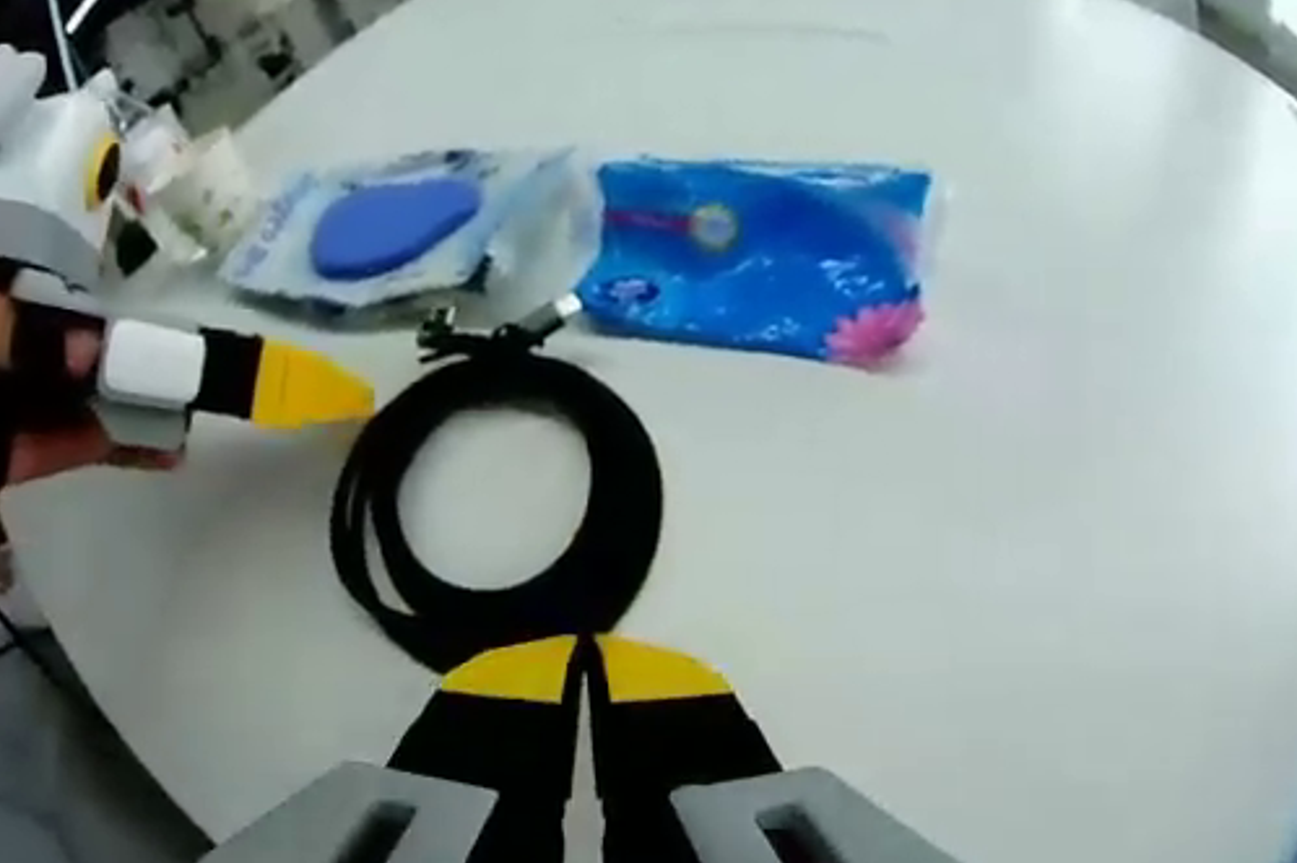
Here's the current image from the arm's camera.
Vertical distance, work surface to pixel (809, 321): 0 millimetres
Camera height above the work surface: 147 millimetres
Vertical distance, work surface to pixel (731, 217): 18 millimetres
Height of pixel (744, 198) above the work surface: 22 millimetres
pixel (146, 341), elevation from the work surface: 90 millimetres
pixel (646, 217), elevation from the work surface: 20 millimetres
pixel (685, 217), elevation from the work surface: 19 millimetres
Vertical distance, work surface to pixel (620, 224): 19 millimetres
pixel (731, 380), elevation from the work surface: 0 millimetres
